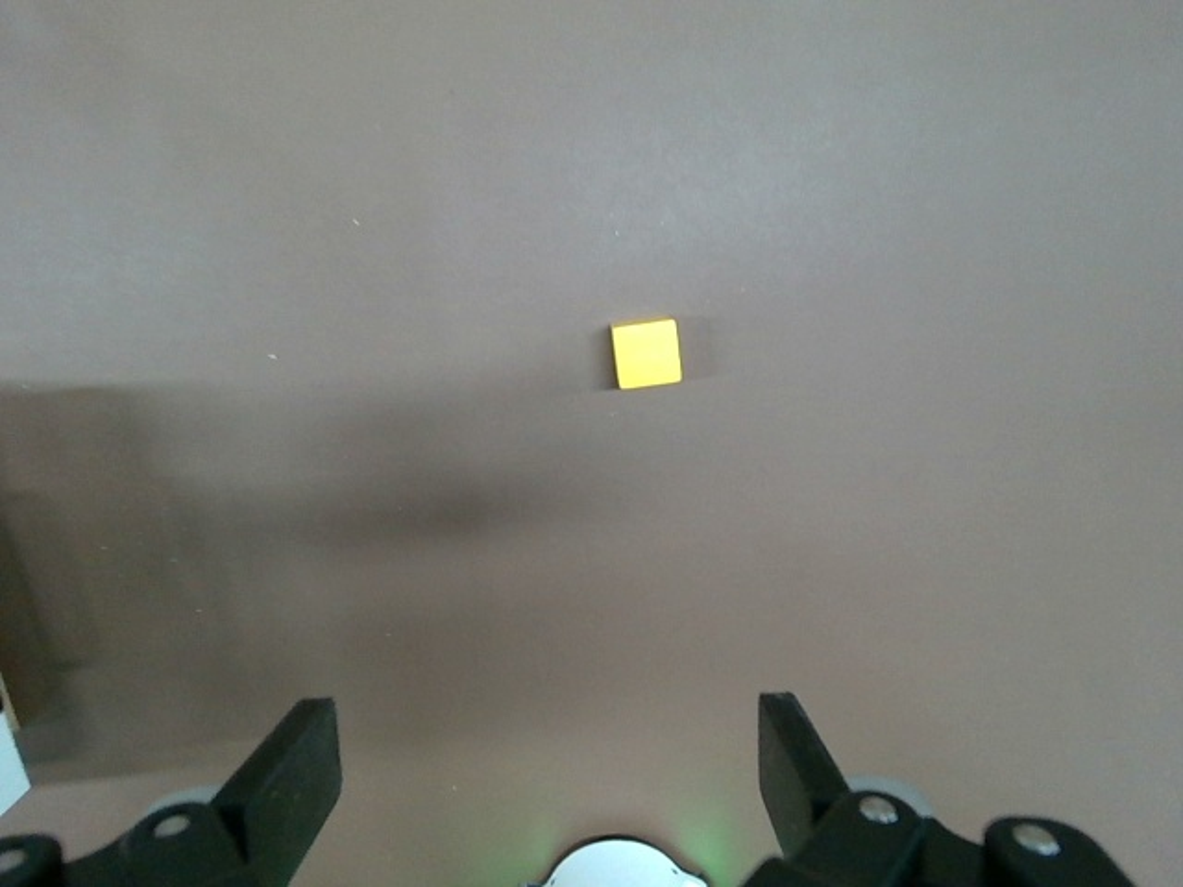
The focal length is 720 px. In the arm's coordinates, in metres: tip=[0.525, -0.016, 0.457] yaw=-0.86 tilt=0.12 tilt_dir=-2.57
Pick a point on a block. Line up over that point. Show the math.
Block: pixel (646, 353)
Where the gripper would land: (587, 388)
Offset right in the picture ≈ 0.048 m
Offset up in the picture ≈ 0.033 m
Picture right, in the arm's axes = (cos(yaw), sin(yaw)) = (cos(-0.86), sin(-0.86)) = (0.652, -0.758)
Picture up, in the arm's axes = (-sin(yaw), cos(yaw)) = (0.758, 0.652)
Move = offset right · picture right + offset up · picture up = 0.048 · (0.652, -0.758) + 0.033 · (0.758, 0.652) = (0.056, -0.015) m
New position = tip + move = (0.525, -0.016) + (0.056, -0.015) = (0.581, -0.031) m
Distance to move = √(0.056² + (-0.015)²) = 0.058 m
Lined up before moving (within 0.02 m)? 0.058 ≥ 0.02, so no
